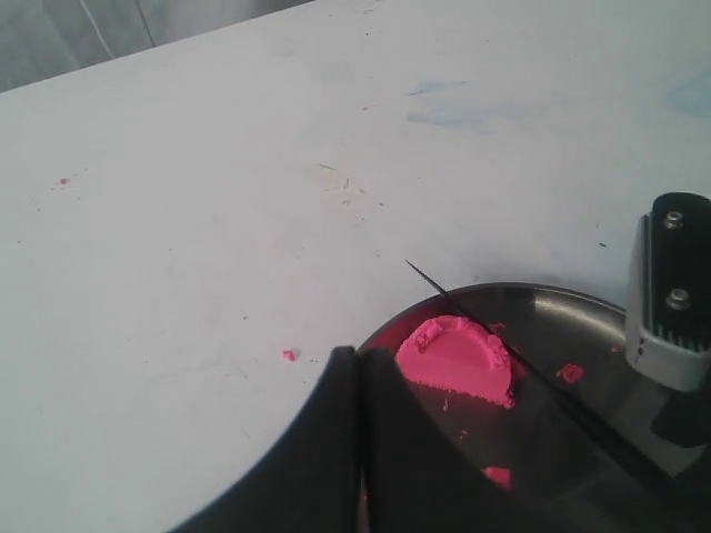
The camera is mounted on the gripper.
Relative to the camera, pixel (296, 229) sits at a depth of 0.410 m.
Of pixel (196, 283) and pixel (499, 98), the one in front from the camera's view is pixel (196, 283).
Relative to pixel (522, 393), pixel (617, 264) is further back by 0.055 m.
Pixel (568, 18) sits 0.556 m from the camera.
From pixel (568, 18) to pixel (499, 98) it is 0.146 m.
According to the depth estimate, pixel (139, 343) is 0.361 m from the camera.
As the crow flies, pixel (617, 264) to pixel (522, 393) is 0.125 m.
